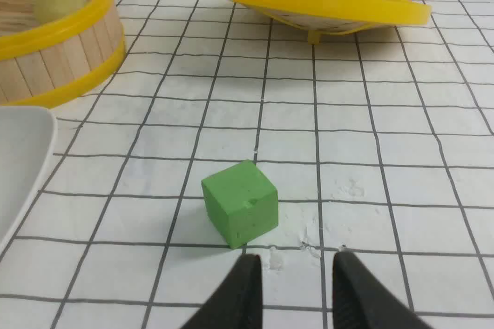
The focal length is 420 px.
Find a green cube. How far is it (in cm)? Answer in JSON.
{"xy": [240, 203], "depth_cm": 24.8}
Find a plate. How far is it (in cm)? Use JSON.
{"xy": [5, 177], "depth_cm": 30.2}
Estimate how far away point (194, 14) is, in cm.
52.3
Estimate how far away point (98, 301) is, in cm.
24.1
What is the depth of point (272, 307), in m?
0.239
